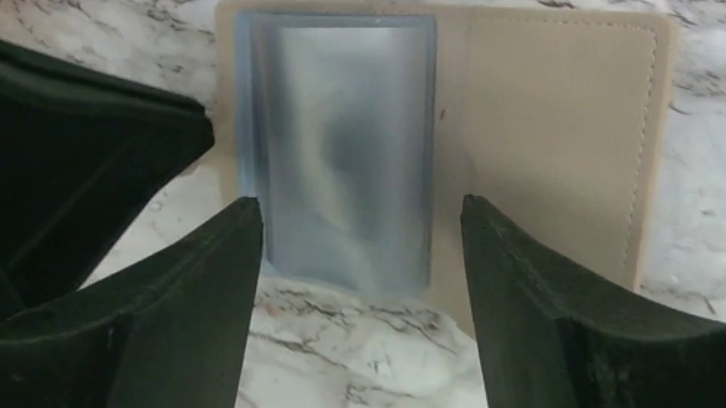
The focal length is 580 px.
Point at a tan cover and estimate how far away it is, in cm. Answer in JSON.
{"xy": [552, 97], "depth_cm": 16.5}
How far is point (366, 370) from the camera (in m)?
0.226
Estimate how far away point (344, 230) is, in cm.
19.8
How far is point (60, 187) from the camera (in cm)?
14.5
